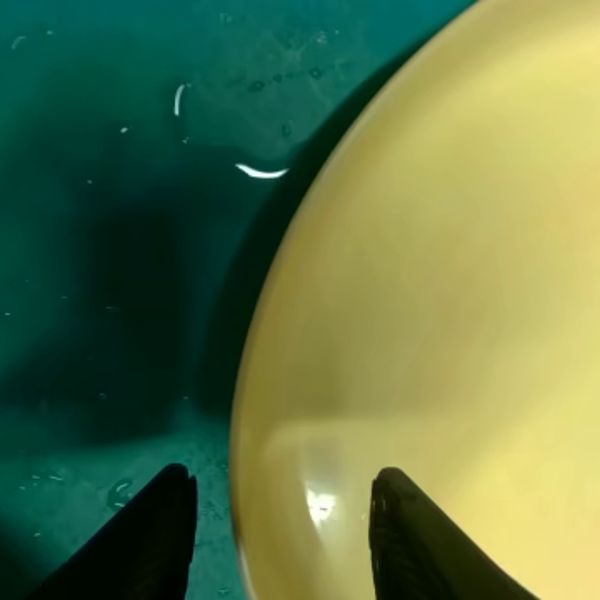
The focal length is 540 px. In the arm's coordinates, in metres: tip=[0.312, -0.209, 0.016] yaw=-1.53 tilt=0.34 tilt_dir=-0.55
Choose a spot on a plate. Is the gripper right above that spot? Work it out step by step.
Plate: pixel (532, 340)
Where the gripper would land: (265, 456)
Error right in the picture ≈ 0.059 m
Error up in the picture ≈ 0.022 m
Picture right, in the arm's axes = (cos(yaw), sin(yaw)) = (cos(-1.53), sin(-1.53)) = (0.041, -0.999)
Picture up, in the arm's axes = (-sin(yaw), cos(yaw)) = (0.999, 0.041)
Move = error right × picture right + error up × picture up = 0.059 × (0.041, -0.999) + 0.022 × (0.999, 0.041) = (0.024, -0.058) m
Goal = tip + move = (0.312, -0.209) + (0.024, -0.058) = (0.336, -0.267) m
Length of the move = √(0.024² + (-0.058)²) = 0.063 m
Lined up (within 0.02 m)? 0.063 ≥ 0.02, so no
